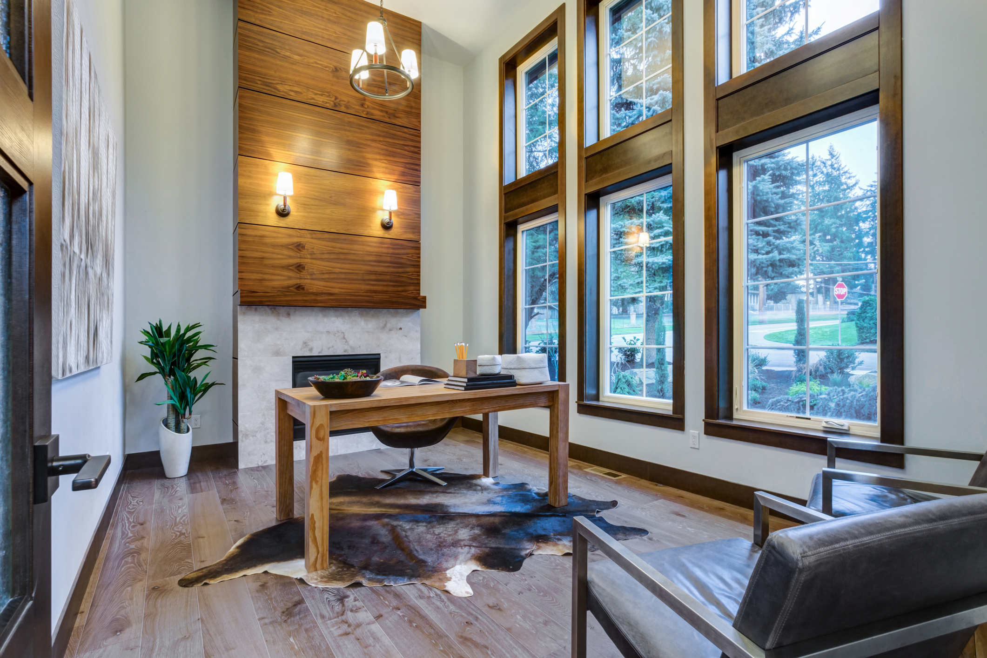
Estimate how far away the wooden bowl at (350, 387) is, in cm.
220.3
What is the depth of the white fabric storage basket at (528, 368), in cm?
279.9
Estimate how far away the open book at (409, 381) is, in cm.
290.8
